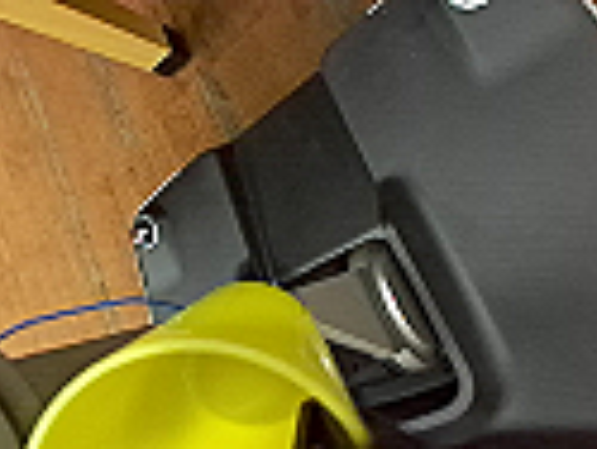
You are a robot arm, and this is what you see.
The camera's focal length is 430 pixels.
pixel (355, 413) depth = 4in.
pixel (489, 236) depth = 16in.
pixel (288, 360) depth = 4in.
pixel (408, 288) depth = 16in.
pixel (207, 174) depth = 24in.
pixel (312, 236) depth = 21in.
